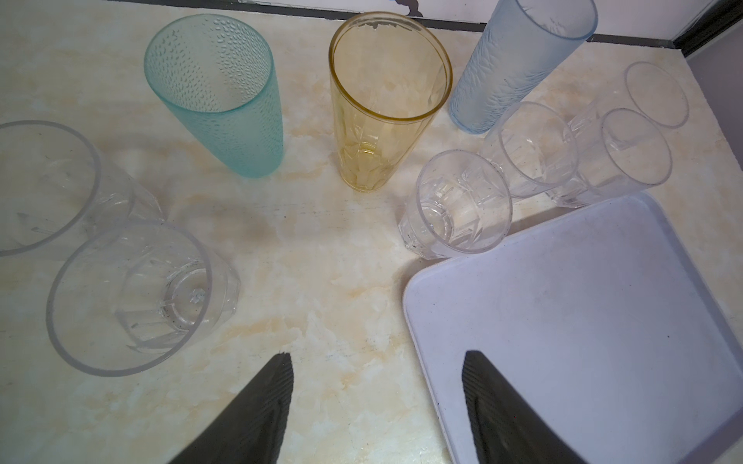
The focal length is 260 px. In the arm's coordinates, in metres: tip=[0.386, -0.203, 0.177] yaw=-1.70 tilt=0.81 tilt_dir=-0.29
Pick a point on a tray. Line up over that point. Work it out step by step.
Tray: at (582, 301)
Spot straight below the gripper: (346, 336)
Offset right in the picture ≈ 0.272 m
Offset up in the picture ≈ 0.031 m
Picture right, in the arm's axes = (cos(yaw), sin(yaw)) = (cos(-1.70), sin(-1.70)) = (-0.129, -0.992)
Picture up, in the arm's axes = (-sin(yaw), cos(yaw)) = (0.992, -0.129)
Move = offset right * picture right + offset up * picture up = 0.272 * (-0.129, -0.992) + 0.031 * (0.992, -0.129) = (-0.004, -0.274) m
Goal = tip + move = (0.386, -0.203) + (-0.004, -0.274) = (0.382, -0.477) m
Distance to move = sqrt((-0.004)^2 + (-0.274)^2) = 0.274 m
Already lined up (within 0.02 m)? 0.274 >= 0.02, so no
